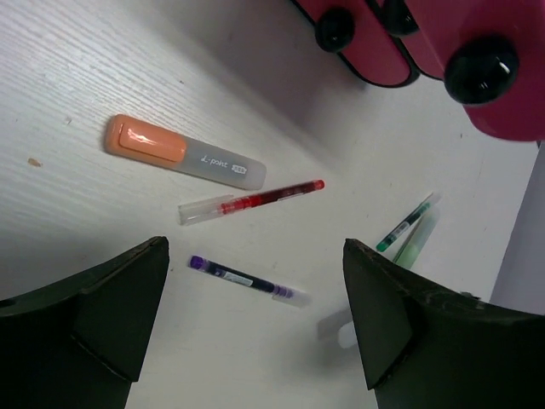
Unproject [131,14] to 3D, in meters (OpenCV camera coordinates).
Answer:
(-0.081, -0.116, 0.198)

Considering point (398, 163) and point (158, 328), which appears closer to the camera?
point (158, 328)

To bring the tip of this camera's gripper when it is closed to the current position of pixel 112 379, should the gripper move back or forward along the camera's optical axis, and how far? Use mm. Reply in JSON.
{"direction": "back", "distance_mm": 51}

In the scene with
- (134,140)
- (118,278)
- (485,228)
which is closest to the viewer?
(118,278)

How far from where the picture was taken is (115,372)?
10.0 cm

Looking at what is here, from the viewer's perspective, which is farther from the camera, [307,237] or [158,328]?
[307,237]

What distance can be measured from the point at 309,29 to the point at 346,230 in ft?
0.66

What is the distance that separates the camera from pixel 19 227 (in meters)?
0.18

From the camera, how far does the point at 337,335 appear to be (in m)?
0.39

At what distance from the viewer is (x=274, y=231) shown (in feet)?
0.98

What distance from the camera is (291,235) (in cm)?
31.3

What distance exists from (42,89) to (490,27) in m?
0.22

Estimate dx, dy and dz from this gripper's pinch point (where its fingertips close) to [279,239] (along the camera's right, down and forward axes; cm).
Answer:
(1.8, 1.2, 15.5)

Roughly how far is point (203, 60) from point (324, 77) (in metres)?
0.12

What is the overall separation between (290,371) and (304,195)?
0.19m

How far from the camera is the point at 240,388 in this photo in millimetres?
308

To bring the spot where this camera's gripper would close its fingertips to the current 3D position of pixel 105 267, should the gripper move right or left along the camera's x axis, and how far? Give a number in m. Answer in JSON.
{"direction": "left", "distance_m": 0.045}

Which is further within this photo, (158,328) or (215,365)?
(215,365)

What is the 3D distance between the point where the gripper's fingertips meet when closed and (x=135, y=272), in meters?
0.05

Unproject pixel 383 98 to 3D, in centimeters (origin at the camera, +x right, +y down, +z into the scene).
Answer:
(12.8, -11.9, 36.4)

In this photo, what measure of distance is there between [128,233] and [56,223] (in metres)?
0.04

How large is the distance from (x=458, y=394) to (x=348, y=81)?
308mm

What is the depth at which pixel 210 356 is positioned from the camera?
0.28 metres

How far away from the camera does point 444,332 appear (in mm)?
64

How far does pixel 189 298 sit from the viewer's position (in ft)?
0.84

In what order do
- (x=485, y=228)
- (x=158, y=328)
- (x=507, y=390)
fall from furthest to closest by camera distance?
(x=485, y=228), (x=158, y=328), (x=507, y=390)

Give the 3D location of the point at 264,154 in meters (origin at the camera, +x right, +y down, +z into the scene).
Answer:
(-0.001, -0.044, 0.278)
